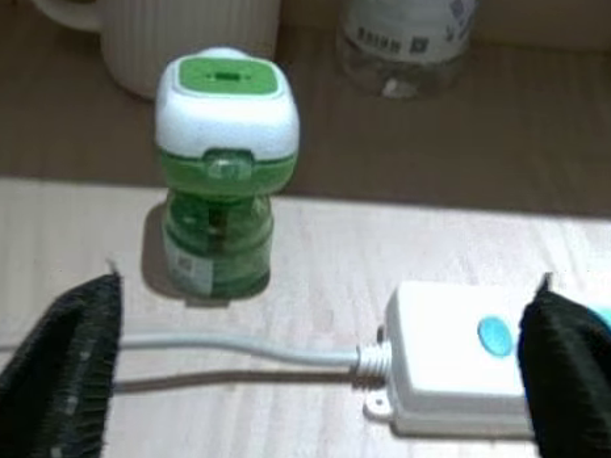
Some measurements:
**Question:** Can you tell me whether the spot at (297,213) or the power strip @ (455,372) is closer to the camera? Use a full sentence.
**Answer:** Of the power strip @ (455,372) and the spot at (297,213), the one nearer the lens is the power strip @ (455,372).

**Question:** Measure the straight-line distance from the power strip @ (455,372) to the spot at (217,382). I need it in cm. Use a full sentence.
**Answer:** From the power strip @ (455,372) to the spot at (217,382) it is 8.8 centimetres.

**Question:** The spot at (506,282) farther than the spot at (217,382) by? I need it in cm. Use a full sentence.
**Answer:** The spot at (506,282) is farther from the camera than the spot at (217,382) by 5.7 centimetres.

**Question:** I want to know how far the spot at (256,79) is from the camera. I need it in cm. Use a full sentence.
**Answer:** The spot at (256,79) is at a depth of 30.9 centimetres.

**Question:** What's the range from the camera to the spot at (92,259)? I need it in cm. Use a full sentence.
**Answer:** The camera sees the spot at (92,259) at a depth of 34.8 centimetres.

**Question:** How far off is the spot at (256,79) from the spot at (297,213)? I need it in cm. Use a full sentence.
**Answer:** The segment joining the spot at (297,213) and the spot at (256,79) has a length of 9.6 centimetres.

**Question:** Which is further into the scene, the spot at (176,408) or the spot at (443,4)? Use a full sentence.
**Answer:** Of the two, the spot at (176,408) and the spot at (443,4), the farther is the spot at (443,4).

